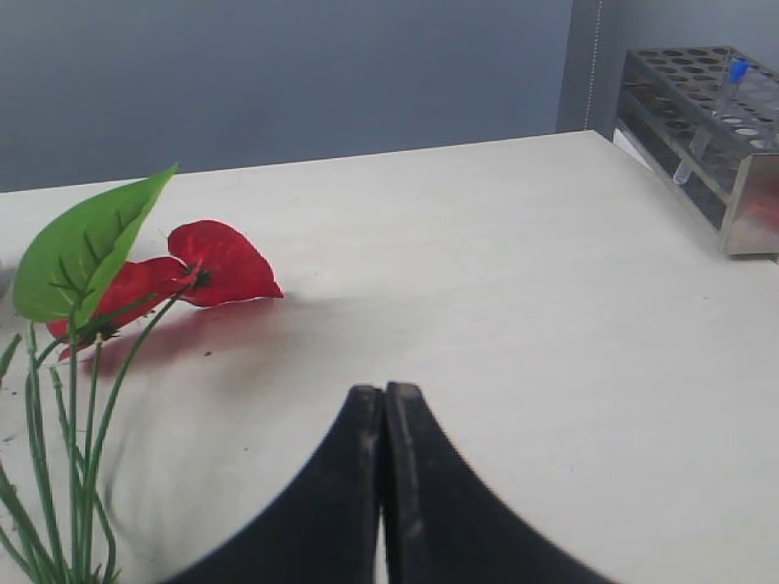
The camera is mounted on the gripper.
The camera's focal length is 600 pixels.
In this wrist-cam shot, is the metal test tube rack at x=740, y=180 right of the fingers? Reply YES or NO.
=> YES
